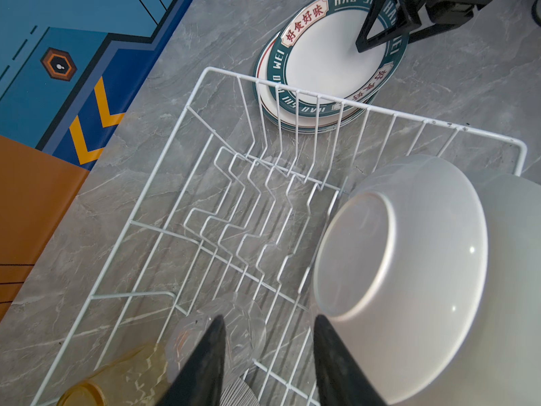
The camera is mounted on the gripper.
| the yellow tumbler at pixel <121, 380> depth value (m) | 0.248 |
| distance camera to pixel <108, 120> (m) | 0.471 |
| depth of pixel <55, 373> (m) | 0.366 |
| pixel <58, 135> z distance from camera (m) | 0.408 |
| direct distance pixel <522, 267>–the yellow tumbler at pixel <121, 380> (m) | 0.355 |
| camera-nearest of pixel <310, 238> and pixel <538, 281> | pixel <538, 281> |
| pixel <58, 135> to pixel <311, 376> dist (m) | 0.548 |
